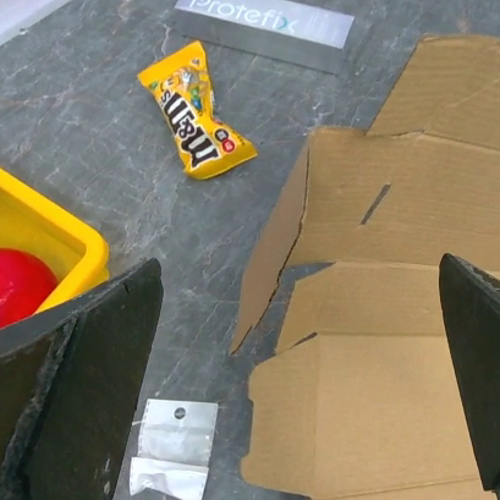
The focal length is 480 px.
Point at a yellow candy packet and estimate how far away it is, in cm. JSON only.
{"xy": [198, 127], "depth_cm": 40.6}
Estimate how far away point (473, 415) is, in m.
0.118
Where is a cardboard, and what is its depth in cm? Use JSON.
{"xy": [396, 298], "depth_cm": 27.5}
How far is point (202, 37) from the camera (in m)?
0.485
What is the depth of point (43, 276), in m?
0.333
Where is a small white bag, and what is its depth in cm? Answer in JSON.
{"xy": [171, 451], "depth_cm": 32.7}
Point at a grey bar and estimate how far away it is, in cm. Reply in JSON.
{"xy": [265, 26], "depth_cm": 44.9}
